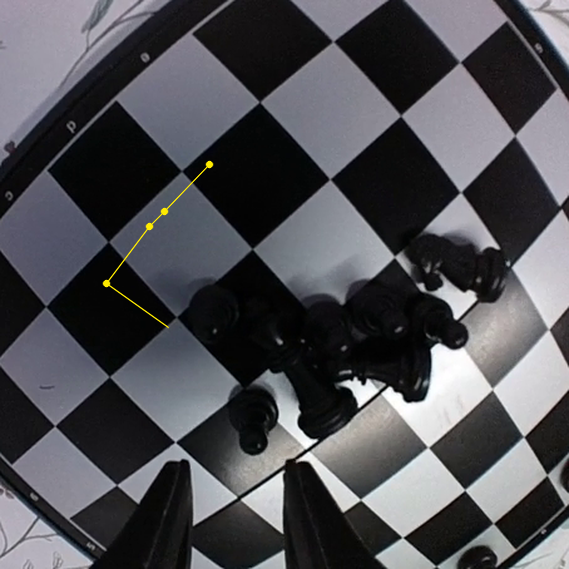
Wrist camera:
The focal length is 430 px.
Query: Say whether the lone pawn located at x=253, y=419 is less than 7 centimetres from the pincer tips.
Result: yes
